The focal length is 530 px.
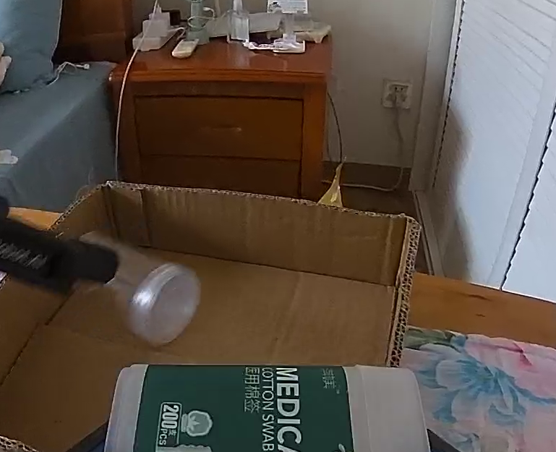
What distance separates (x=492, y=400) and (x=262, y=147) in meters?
0.92

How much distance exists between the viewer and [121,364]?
333mm

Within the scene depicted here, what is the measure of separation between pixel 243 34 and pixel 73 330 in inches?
40.68

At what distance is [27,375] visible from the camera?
323mm

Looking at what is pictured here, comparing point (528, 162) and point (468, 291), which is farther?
point (528, 162)

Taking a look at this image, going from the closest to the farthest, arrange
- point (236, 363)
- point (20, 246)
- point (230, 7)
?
1. point (20, 246)
2. point (236, 363)
3. point (230, 7)

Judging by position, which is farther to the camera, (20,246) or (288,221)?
(288,221)

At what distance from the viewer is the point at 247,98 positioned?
3.660ft

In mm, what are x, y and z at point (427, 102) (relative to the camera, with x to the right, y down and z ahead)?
(407, -348, 1432)

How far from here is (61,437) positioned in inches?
11.26

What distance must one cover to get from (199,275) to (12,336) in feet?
0.49

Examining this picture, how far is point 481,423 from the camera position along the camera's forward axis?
0.31 meters

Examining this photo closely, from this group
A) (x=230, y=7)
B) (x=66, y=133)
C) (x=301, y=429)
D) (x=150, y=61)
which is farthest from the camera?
(x=230, y=7)

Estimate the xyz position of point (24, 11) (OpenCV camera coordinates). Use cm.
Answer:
(-56.1, -50.6, 107.3)

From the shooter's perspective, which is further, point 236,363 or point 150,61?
point 150,61

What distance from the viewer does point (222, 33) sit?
4.196 ft

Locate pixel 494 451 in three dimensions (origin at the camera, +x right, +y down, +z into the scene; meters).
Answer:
(0.133, 0.132, 0.291)

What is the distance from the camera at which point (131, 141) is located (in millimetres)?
1193

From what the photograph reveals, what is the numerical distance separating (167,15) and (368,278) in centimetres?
104.3

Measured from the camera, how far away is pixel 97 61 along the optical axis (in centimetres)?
124.7

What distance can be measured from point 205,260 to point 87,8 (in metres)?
1.05

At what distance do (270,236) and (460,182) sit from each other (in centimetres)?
92.5

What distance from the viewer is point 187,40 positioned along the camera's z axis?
1.21m
